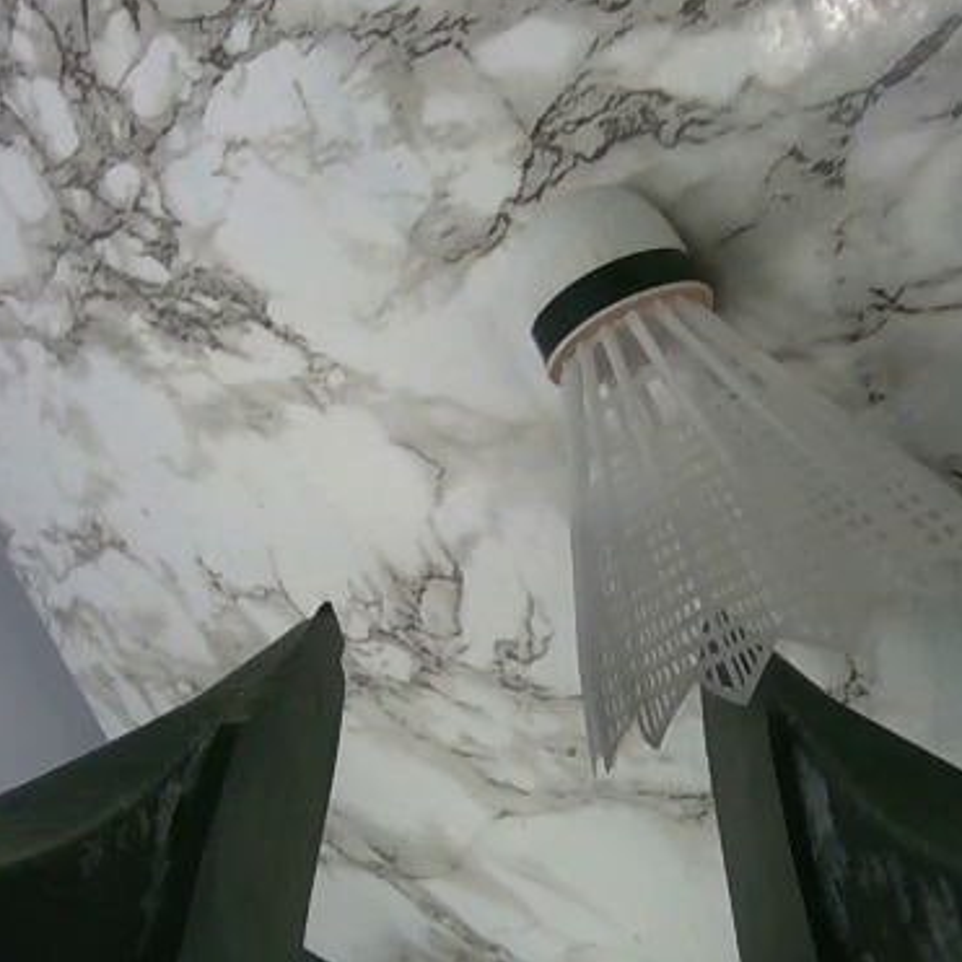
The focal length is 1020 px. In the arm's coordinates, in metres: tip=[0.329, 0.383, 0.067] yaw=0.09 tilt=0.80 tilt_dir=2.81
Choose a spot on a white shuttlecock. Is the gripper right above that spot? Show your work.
White shuttlecock: at (748, 522)
Where the gripper would land: (716, 513)
Error right in the picture ≈ 0.028 m
Error up in the picture ≈ 0.027 m
Picture right, in the arm's axes = (cos(yaw), sin(yaw)) = (cos(0.09), sin(0.09)) = (0.996, 0.090)
Picture up, in the arm's axes = (-sin(yaw), cos(yaw)) = (-0.090, 0.996)
Move = error right × picture right + error up × picture up = 0.028 × (0.996, 0.090) + 0.027 × (-0.090, 0.996) = (0.025, 0.029) m
Target = tip + move = (0.329, 0.383) + (0.025, 0.029) = (0.354, 0.412) m
Distance to move = √(0.025² + 0.029²) = 0.038 m
Lined up (within 0.02 m)? 0.038 ≥ 0.02, so no
